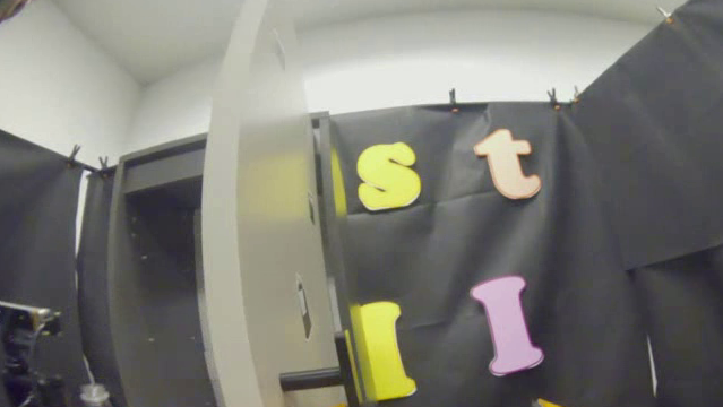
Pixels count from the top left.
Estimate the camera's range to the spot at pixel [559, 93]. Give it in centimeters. It's 121.1 centimeters away.
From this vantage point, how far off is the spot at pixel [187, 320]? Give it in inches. The depth is 23.8 inches.
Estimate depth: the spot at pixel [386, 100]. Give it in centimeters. Maybe 133.2 centimeters.
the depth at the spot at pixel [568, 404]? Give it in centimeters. It's about 69.8 centimeters away.
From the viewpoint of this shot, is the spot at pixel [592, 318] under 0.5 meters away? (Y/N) N
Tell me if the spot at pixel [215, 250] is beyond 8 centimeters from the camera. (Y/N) Y
